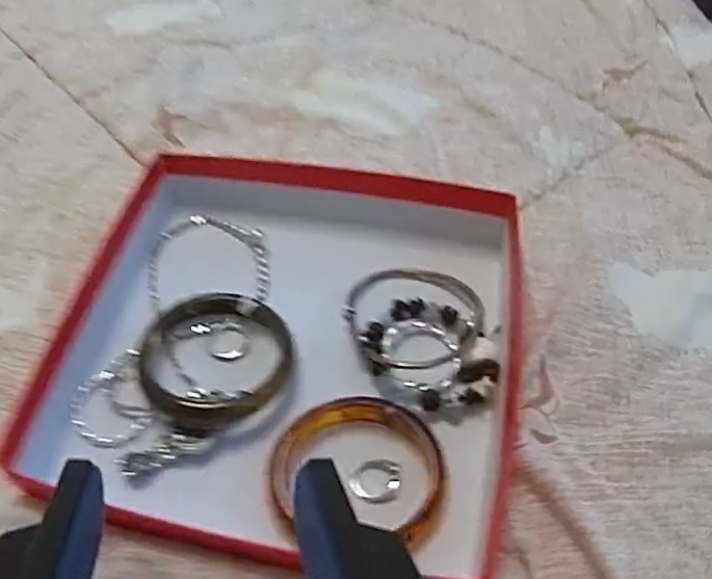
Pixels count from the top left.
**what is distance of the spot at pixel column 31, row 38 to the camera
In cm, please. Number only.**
55.1

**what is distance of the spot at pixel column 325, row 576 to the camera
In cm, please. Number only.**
9.4

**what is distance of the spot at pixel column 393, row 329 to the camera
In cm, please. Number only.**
31.3

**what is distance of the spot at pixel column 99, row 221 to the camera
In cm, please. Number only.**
35.8

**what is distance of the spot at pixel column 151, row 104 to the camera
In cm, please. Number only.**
44.1

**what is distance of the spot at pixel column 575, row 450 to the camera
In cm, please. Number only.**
26.6

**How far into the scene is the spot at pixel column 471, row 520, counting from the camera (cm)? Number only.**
25.1

